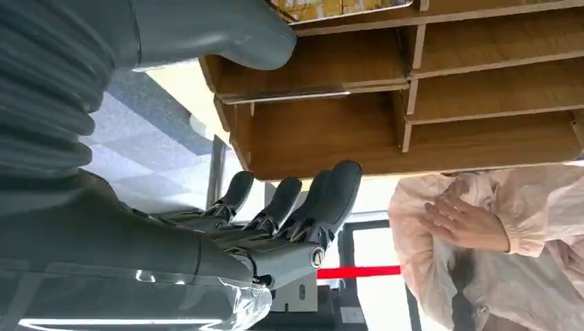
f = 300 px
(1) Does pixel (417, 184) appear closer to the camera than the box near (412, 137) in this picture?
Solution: No
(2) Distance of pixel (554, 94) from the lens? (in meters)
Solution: About 0.153 m
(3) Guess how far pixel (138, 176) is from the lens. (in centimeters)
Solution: About 218.1 cm
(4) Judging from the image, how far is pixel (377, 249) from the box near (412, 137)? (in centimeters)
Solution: About 333.5 cm
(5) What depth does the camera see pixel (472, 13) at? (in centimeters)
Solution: About 12.3 cm
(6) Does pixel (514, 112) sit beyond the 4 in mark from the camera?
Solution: Yes
